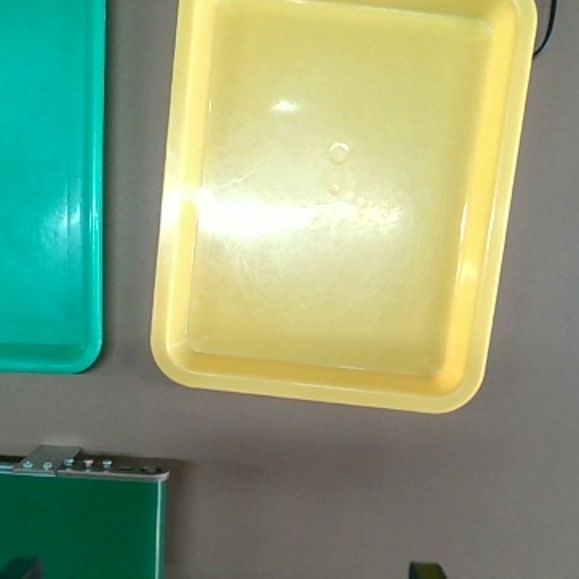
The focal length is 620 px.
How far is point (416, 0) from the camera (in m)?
0.468
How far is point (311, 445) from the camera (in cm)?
52.6
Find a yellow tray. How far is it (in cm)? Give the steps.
Pixel: (341, 181)
Opposite edges: (167, 161), (511, 196)
Size in pixels = √((511 - 167)² + (196 - 161)²) = 346 px
True size ≈ 26.3 cm
Depth = focal length × true size / size in pixels = 620 × 26.3 / 346 = 47.1 cm
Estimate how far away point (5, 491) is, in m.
0.460
